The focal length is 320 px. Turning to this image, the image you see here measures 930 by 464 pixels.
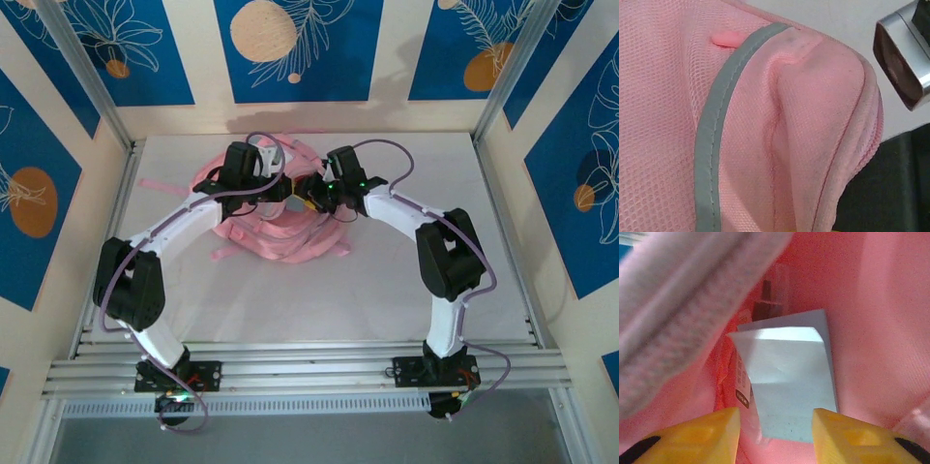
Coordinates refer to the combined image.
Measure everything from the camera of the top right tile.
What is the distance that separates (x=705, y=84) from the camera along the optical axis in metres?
0.181

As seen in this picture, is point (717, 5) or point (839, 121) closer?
point (839, 121)

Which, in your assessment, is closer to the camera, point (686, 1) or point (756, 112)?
point (756, 112)

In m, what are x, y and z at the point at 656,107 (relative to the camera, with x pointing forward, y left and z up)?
(0.179, 0.063, 0.005)

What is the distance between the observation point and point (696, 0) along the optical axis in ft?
0.670

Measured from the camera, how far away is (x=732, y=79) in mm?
160

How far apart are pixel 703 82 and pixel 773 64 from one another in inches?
2.03

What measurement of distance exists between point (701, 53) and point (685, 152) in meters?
0.058

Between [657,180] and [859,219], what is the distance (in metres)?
0.100

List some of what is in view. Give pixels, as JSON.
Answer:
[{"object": "grey trim band", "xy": [712, 154]}]

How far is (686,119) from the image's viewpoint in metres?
0.178

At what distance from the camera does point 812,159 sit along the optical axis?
0.094 metres

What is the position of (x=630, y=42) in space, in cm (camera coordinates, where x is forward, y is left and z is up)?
(19.1, 8.0, 4.2)

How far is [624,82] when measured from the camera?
0.182 m

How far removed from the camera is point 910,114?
0.408 meters

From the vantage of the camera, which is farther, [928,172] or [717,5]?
[717,5]

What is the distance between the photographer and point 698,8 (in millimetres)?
202
